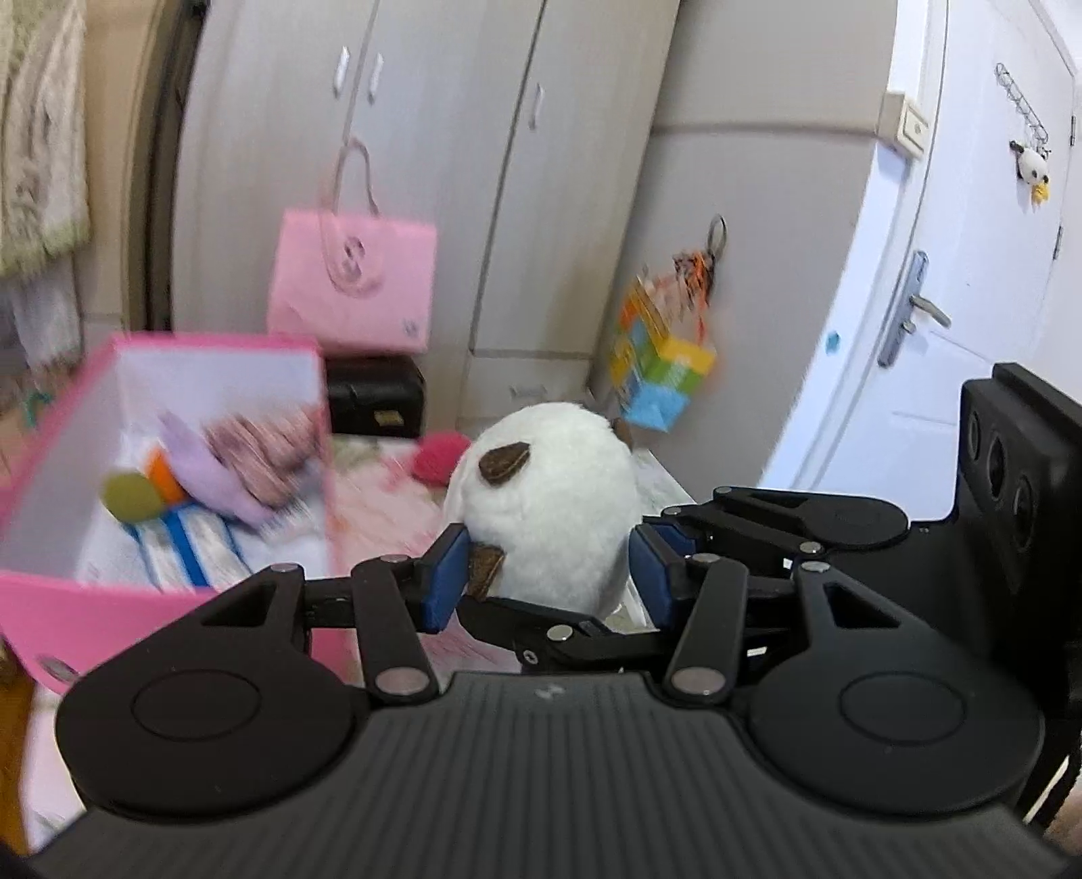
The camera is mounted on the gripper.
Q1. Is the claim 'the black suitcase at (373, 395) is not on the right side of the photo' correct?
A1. yes

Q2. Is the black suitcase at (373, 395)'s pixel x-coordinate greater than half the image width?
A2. no

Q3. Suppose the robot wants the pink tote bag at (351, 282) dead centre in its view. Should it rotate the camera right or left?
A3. left

